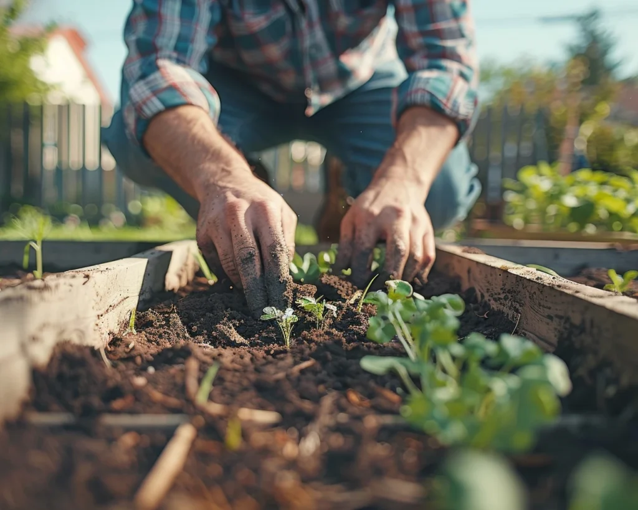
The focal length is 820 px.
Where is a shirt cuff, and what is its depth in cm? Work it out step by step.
Pixel: (167, 97)
Edges: (124, 112), (208, 81)
Size in pixels = √((208 − 124)² + (112 − 81)²) = 90 px
Physical size ≈ 10.6 cm
Distance from the camera = focal length × physical size / size in pixels = 820 × 10.6 / 90 = 96.6 cm
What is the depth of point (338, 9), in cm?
118.3
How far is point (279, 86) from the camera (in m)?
1.288
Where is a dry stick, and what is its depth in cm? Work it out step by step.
Pixel: (219, 406)
Edges: (184, 378), (278, 422)
Size in pixels = √((278 − 184)² + (422 − 378)²) = 104 px
Physical size ≈ 7.5 cm
Distance from the camera = focal length × physical size / size in pixels = 820 × 7.5 / 104 = 59.1 cm
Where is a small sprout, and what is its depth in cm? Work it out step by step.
Pixel: (33, 235)
Edges: (30, 207), (37, 278)
Size in pixels = √((37 − 30)² + (278 − 207)²) = 71 px
Physical size ≈ 8.4 cm
Distance from the camera = focal length × physical size / size in pixels = 820 × 8.4 / 71 = 97.0 cm
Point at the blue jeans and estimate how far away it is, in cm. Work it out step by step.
Pixel: (327, 129)
Edges: (113, 121), (468, 154)
Size in pixels = √((468 − 113)² + (154 − 121)²) = 357 px
Physical size ≈ 57.1 cm
Distance from the camera = focal length × physical size / size in pixels = 820 × 57.1 / 357 = 131.2 cm
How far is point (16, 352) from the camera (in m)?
0.609
